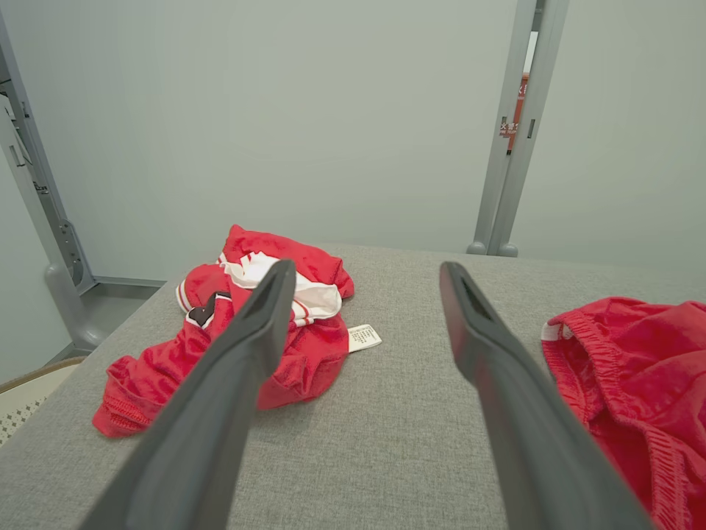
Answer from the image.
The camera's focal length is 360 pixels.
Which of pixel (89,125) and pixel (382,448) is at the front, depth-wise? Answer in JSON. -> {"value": "pixel (382,448)"}
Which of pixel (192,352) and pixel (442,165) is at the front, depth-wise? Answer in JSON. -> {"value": "pixel (192,352)"}
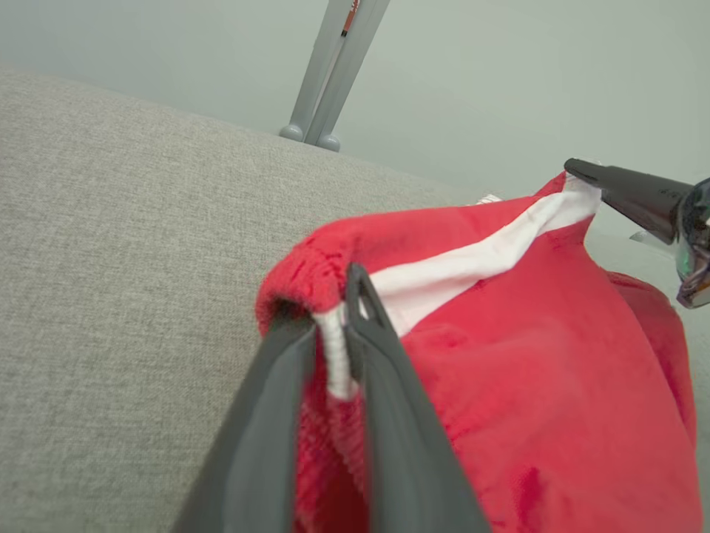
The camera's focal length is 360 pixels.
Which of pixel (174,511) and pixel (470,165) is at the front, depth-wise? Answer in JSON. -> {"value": "pixel (174,511)"}
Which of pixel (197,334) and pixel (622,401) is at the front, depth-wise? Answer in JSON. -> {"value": "pixel (197,334)"}
